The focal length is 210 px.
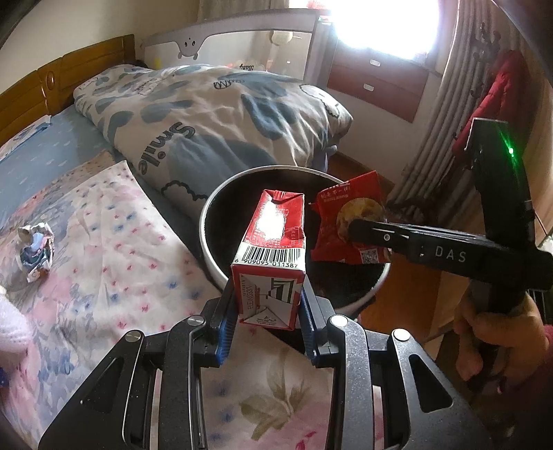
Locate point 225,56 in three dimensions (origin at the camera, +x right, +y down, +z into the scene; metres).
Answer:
(-0.207, -0.875, 0.823)

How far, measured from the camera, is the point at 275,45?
65.8 centimetres

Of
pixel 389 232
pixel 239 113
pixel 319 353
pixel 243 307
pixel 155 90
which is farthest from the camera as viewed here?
pixel 155 90

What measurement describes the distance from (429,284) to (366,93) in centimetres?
129.2

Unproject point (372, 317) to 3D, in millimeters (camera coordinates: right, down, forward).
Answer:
(476, 403, 806)

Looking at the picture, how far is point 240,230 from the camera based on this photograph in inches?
10.92

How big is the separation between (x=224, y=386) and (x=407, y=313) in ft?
3.48

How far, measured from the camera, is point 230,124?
394mm

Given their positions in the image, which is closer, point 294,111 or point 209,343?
point 209,343

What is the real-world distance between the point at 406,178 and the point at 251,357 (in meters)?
1.45

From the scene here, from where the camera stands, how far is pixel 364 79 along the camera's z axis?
1081 millimetres

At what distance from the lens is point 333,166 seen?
4.908 ft

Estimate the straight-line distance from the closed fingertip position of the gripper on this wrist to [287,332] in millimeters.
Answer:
64

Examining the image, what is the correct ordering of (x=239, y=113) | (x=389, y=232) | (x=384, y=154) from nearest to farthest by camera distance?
(x=389, y=232) → (x=239, y=113) → (x=384, y=154)

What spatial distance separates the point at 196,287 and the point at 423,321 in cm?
114.7

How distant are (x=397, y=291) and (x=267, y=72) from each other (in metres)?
1.12

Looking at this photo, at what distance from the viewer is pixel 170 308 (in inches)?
6.08

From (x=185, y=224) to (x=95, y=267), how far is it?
19.5 cm

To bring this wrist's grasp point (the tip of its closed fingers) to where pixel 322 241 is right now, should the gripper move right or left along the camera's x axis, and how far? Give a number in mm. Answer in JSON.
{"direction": "right", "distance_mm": 51}

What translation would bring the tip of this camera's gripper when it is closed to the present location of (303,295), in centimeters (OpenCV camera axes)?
(1.9, -0.2, -3.2)

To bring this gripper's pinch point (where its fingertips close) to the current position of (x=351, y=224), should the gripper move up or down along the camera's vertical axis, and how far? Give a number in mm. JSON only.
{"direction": "up", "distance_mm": 37}

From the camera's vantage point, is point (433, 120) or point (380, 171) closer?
point (433, 120)

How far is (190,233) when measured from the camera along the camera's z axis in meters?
0.34

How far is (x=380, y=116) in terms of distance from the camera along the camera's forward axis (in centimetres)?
116.5

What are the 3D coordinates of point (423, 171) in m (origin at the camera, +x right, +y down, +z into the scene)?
(0.988, -0.351, 1.037)

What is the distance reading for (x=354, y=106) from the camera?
4.092ft

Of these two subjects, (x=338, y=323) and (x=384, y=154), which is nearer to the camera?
(x=338, y=323)
